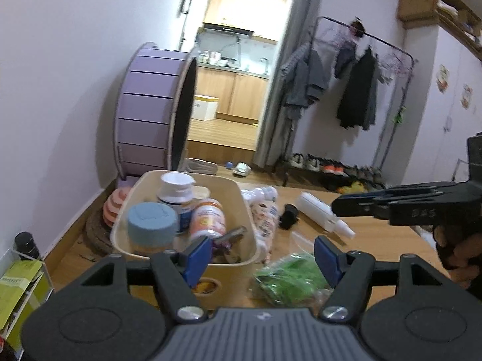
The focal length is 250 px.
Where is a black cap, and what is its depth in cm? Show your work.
Pixel: (289, 215)
Edges: (284, 229), (294, 206)
Span in pixels = sqrt((294 - 284)^2 + (229 - 206)^2) = 25 px
Physical span: about 4.3 cm
Depth = focal length * physical span / span in pixels = 250 * 4.3 / 25 = 43.0 cm
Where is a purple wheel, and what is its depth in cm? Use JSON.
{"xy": [153, 109], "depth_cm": 96.2}
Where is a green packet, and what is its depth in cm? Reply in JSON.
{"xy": [292, 278], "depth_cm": 26.1}
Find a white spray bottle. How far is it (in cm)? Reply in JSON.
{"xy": [322, 214], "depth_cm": 42.8}
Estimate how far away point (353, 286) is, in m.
0.075
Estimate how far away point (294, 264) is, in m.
0.282
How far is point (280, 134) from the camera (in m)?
2.070
